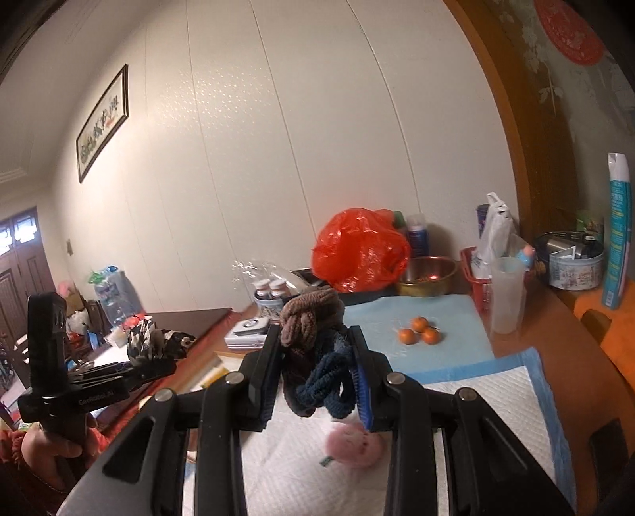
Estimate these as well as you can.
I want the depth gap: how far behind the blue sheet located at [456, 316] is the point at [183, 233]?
about 0.623 m
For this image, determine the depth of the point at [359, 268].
about 0.653 m
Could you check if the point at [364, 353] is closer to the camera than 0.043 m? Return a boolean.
false
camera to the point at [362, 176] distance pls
about 0.789 m
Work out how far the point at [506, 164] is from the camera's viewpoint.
about 0.601 m
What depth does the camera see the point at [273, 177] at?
about 0.882 m
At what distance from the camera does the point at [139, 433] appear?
about 0.045 m
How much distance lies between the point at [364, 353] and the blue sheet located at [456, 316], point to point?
about 0.515 m
